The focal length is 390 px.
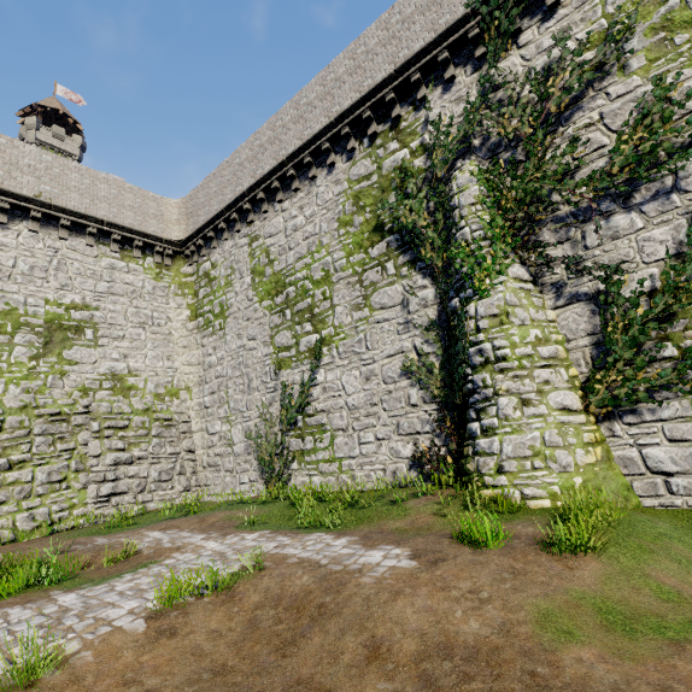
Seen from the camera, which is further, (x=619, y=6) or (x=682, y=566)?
(x=619, y=6)

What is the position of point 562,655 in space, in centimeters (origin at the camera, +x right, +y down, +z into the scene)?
(221, 314, 388)

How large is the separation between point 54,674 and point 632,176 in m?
12.8

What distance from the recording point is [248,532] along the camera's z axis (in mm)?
9735

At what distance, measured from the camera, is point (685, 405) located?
298 inches

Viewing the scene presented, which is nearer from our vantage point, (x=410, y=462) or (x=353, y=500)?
(x=353, y=500)

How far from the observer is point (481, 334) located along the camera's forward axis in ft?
30.6

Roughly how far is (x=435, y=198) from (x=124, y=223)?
1544cm

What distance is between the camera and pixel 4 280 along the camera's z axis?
15.4 metres

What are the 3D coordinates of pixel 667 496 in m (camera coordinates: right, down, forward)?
(6.57, 3.06, 7.65)

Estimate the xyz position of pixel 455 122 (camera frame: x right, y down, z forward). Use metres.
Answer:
(3.34, -6.83, 11.55)

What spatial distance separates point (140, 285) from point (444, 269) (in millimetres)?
15384

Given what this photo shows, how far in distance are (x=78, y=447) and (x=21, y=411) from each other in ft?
7.55

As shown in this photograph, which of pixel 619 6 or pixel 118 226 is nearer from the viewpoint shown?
pixel 619 6

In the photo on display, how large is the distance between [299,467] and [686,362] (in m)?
11.8

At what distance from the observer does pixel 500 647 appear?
13.3 feet

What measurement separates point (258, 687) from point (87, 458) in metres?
14.3

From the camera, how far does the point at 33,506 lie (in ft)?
44.4

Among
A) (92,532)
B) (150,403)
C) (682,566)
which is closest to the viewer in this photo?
(682,566)

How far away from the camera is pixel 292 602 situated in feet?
18.9

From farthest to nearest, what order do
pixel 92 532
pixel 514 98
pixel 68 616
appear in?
1. pixel 92 532
2. pixel 514 98
3. pixel 68 616

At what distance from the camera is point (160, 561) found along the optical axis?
28.4 feet

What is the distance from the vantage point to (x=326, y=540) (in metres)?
7.93
